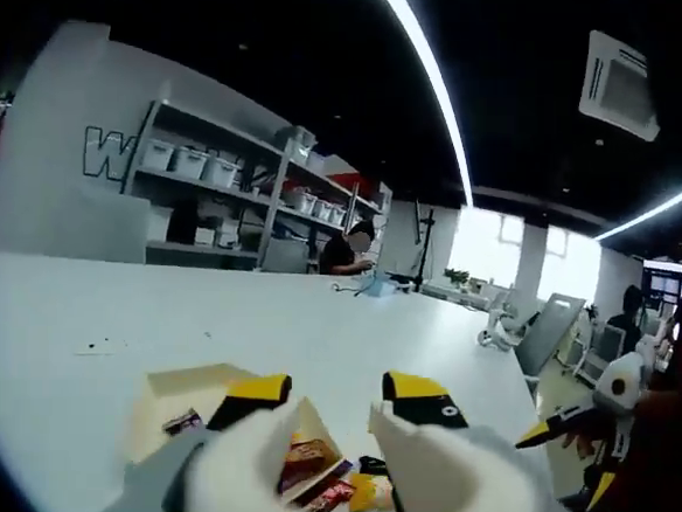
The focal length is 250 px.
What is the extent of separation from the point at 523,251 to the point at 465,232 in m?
1.455

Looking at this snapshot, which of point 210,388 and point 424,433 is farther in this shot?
point 210,388

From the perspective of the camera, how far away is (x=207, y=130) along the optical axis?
71.76 inches

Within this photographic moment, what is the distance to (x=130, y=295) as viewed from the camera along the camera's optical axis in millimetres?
423

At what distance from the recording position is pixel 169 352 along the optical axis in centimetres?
29.1

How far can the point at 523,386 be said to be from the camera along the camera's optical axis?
1.306ft

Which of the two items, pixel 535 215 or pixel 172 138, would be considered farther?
pixel 535 215

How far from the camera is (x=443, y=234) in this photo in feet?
17.162

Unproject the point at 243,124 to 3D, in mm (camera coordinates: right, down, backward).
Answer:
(-1174, -1621, -2541)

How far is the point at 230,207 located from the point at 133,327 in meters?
2.629

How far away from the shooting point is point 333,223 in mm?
3407

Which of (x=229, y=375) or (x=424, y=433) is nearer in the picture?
(x=424, y=433)

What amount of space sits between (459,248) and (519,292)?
1.671 m

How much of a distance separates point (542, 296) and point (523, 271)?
2.281 ft

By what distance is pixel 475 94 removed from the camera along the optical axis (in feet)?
6.222

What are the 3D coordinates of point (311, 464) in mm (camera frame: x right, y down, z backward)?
(-23, 172, -149)

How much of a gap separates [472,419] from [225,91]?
131.49 inches

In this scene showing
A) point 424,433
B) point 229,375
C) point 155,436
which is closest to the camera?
point 424,433

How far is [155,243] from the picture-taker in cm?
151.7

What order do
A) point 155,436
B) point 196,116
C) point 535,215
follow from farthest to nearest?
point 535,215 → point 196,116 → point 155,436

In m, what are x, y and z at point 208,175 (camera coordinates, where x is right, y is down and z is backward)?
(-1.144, -0.709, -1.846)

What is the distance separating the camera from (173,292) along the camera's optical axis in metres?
0.550

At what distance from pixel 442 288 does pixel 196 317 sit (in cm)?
299.8
